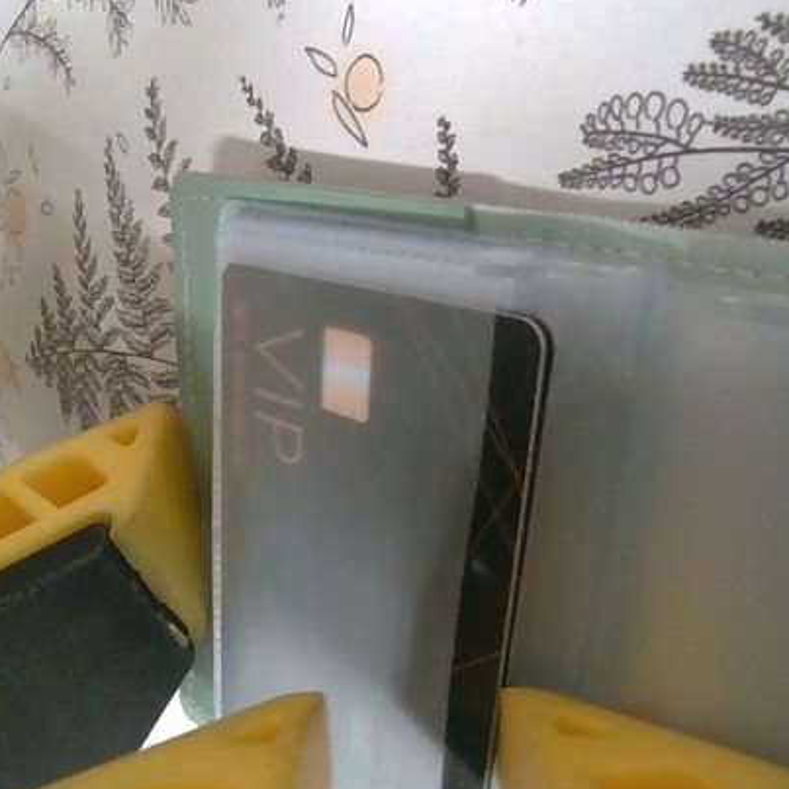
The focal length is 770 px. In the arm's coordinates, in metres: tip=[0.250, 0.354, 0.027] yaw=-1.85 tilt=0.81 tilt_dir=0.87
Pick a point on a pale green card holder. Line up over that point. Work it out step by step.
Pale green card holder: pixel (558, 230)
Where the gripper would land: (441, 712)
Error right in the image ≈ 0.015 m
Error up in the image ≈ 0.058 m
Image right, in the arm's axes = (cos(yaw), sin(yaw)) = (cos(-1.85), sin(-1.85)) = (-0.276, -0.961)
Image up, in the arm's axes = (-sin(yaw), cos(yaw)) = (0.961, -0.276)
Move = error right × image right + error up × image up = 0.015 × (-0.276, -0.961) + 0.058 × (0.961, -0.276) = (0.052, -0.030) m
New position = tip + move = (0.250, 0.354) + (0.052, -0.030) = (0.302, 0.324) m
Length of the move = √(0.052² + (-0.030)²) = 0.060 m
Lined up before the move (within 0.02 m)? 0.060 ≥ 0.02, so no
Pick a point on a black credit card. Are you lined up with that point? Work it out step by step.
Black credit card: pixel (365, 555)
Where the gripper would land: (441, 712)
Error right in the image ≈ -0.011 m
Error up in the image ≈ 0.019 m
Image right, in the arm's axes = (cos(yaw), sin(yaw)) = (cos(-1.85), sin(-1.85)) = (-0.276, -0.961)
Image up, in the arm's axes = (-sin(yaw), cos(yaw)) = (0.961, -0.276)
Move = error right × image right + error up × image up = -0.011 × (-0.276, -0.961) + 0.019 × (0.961, -0.276) = (0.021, 0.005) m
New position = tip + move = (0.250, 0.354) + (0.021, 0.005) = (0.271, 0.359) m
Length of the move = √(0.021² + 0.005²) = 0.022 m
Lined up (within 0.02 m)? 0.022 ≥ 0.02, so no
